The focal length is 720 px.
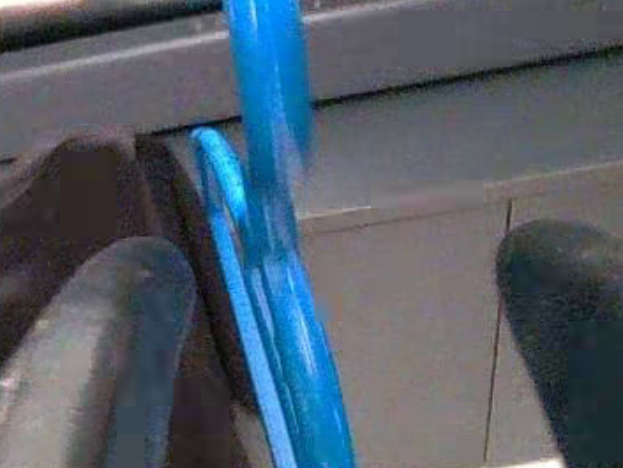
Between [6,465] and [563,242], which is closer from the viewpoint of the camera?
[6,465]

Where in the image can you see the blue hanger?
[274,320]

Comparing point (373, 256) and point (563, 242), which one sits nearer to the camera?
point (563, 242)

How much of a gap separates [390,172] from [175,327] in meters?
0.466

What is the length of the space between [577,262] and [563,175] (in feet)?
1.497

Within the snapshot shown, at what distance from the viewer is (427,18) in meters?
0.614

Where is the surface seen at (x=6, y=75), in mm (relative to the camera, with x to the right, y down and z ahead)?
(-260, -136, 587)

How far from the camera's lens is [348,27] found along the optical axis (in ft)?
1.991

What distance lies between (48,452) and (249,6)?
0.178 ft

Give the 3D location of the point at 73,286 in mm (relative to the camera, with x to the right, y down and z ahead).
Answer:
(-26, 6, 74)

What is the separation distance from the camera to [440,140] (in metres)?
0.566

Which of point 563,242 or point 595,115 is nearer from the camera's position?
point 563,242

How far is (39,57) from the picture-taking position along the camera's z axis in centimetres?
60.7

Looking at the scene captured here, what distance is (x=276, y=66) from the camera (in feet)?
0.283

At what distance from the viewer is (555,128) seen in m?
0.565

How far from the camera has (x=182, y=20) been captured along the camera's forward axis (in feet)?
2.127

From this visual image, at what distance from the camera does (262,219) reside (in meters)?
0.095
